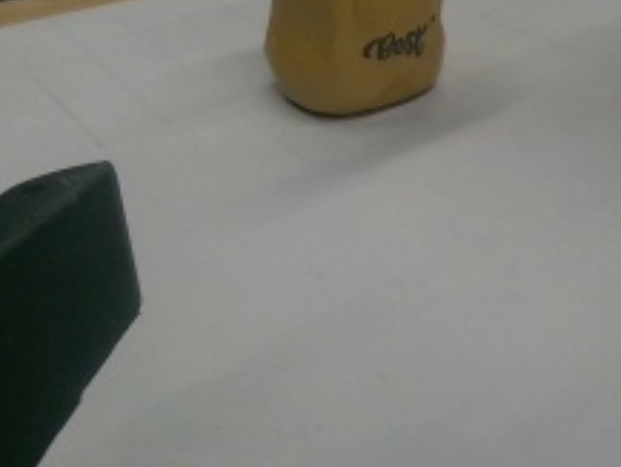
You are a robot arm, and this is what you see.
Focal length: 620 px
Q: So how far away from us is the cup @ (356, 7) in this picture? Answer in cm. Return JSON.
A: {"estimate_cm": 25.1}
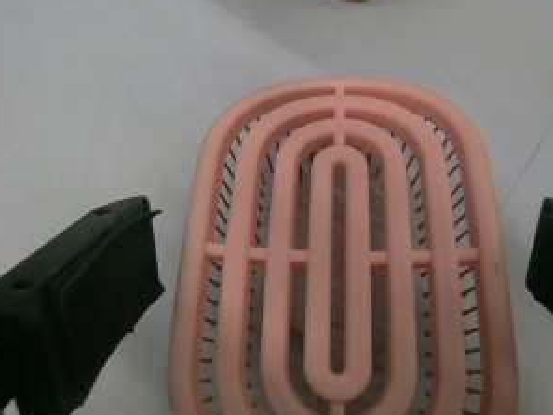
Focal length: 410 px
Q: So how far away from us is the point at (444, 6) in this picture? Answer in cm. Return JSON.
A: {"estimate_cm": 16.4}
